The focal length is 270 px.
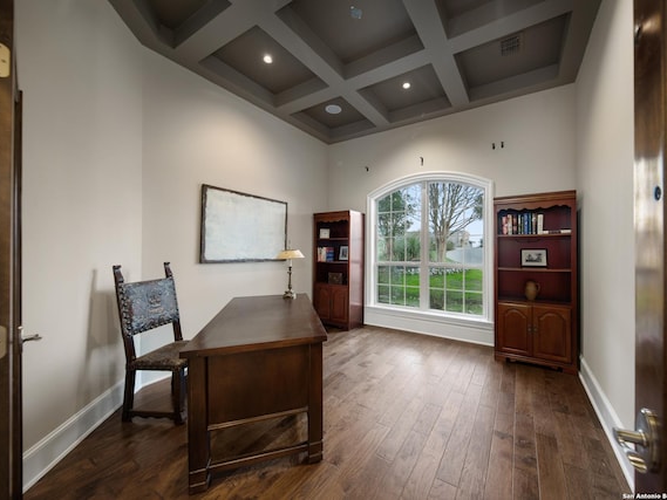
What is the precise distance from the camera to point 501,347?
9.98ft

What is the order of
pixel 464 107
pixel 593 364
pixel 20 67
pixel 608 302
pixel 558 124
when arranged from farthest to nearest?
1. pixel 464 107
2. pixel 558 124
3. pixel 593 364
4. pixel 608 302
5. pixel 20 67

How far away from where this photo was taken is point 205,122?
323 cm

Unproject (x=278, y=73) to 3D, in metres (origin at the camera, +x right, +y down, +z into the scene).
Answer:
(-0.66, -2.19, 3.38)

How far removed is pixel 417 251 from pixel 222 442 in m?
3.42

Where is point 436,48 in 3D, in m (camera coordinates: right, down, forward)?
(1.03, -1.99, 2.60)

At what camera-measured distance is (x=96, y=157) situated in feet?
6.99

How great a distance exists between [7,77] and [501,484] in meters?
2.67

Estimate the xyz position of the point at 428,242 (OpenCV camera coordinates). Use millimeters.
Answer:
(1510, -111, 4127)

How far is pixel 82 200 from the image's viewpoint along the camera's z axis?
6.57 ft

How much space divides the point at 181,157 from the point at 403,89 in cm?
290

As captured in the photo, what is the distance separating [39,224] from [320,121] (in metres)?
3.86

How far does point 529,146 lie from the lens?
325 cm

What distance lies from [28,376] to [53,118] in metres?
1.56

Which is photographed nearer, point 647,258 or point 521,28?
point 647,258

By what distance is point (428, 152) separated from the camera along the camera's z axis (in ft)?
13.3

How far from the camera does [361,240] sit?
4637mm

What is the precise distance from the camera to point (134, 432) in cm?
202

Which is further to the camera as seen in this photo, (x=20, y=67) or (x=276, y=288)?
(x=276, y=288)

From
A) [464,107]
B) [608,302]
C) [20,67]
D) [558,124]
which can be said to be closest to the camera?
[20,67]

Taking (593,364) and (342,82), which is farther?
(342,82)

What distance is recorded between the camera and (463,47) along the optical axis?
2568 millimetres

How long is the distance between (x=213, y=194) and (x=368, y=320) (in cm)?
304
